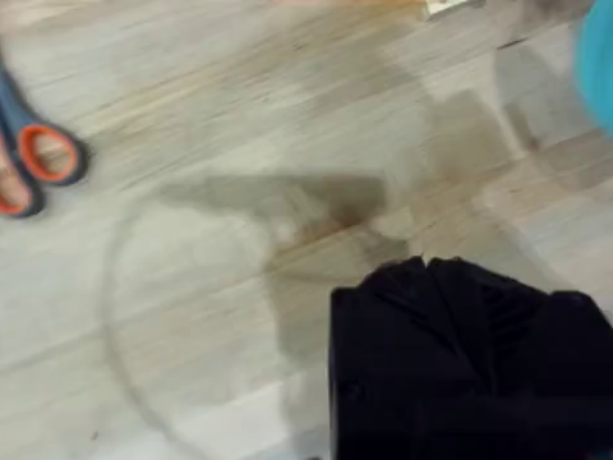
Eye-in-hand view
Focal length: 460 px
Q: What's the distance to the point at [123, 130] from the camera position (inches)?
A: around 14.0 inches
Q: What is the distance between the camera and the point at [404, 284] (inches)?
A: around 6.8 inches
Q: How far does the camera sit from the point at [150, 151] (inches)?
A: around 14.1 inches
Q: Please estimate how far the point at [95, 437] lies from the point at [150, 151]. Measure in inches.
A: around 8.7 inches
Q: camera to the point at [270, 194] distance pls
Measure in inches.
A: around 14.3 inches
